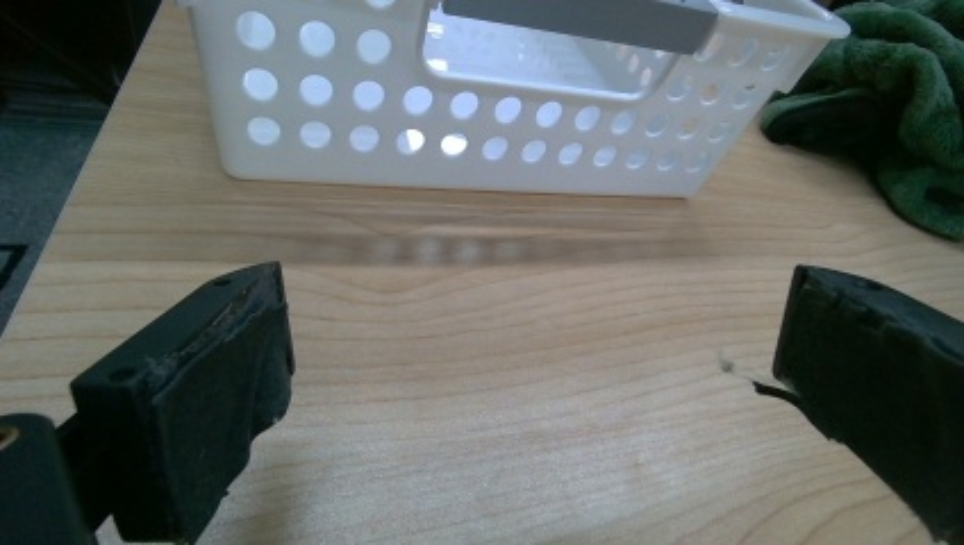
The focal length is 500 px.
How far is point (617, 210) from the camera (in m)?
0.205
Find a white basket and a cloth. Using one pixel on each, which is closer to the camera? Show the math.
White basket: at (374, 91), depth ≈ 14.8 cm
Cloth: at (871, 107), depth ≈ 28.1 cm
Comparison: 14.8 < 28.1
Answer: white basket
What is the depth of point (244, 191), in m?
0.160
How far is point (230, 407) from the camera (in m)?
0.068
